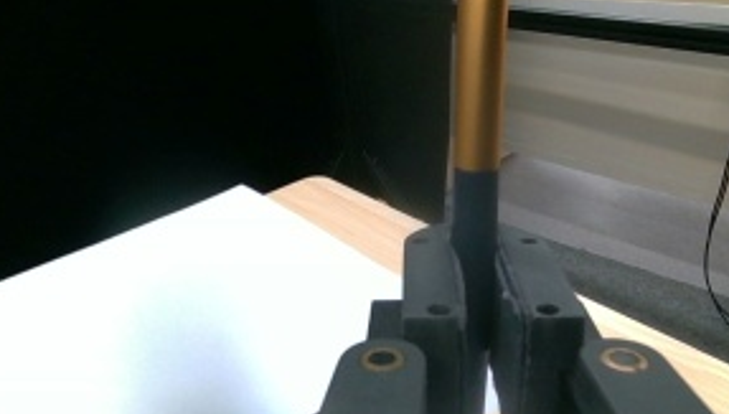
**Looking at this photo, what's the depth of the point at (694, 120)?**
1.217 m

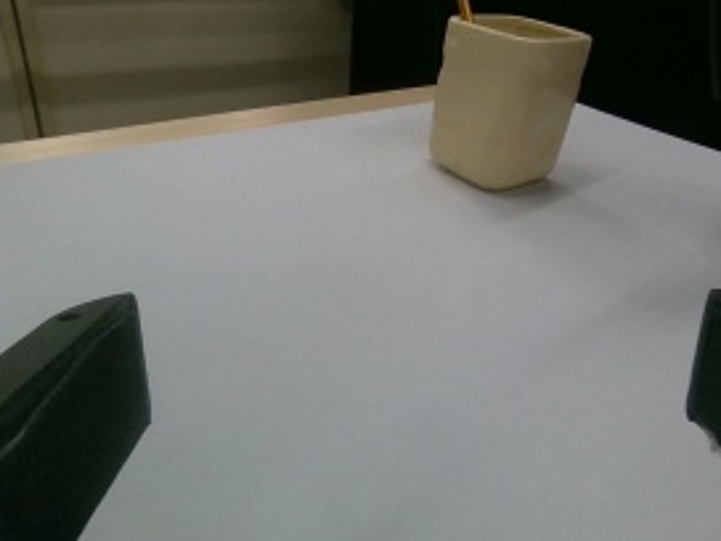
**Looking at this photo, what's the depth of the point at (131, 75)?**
1.453 m

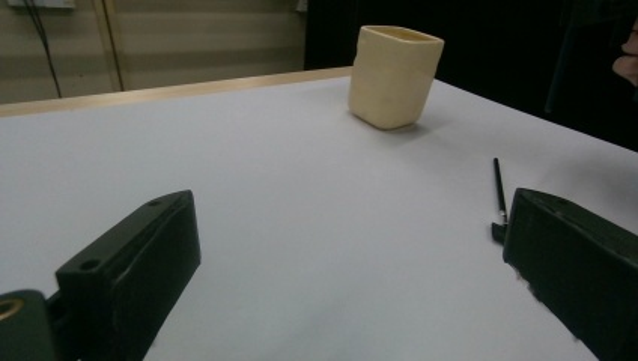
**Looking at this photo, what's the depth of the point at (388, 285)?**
0.215 m

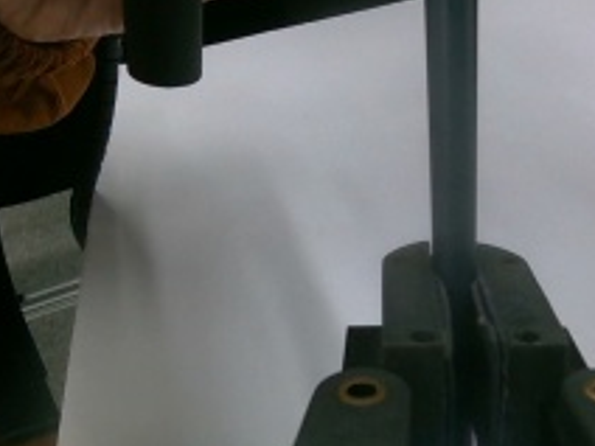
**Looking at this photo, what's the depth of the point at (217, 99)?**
0.443 m

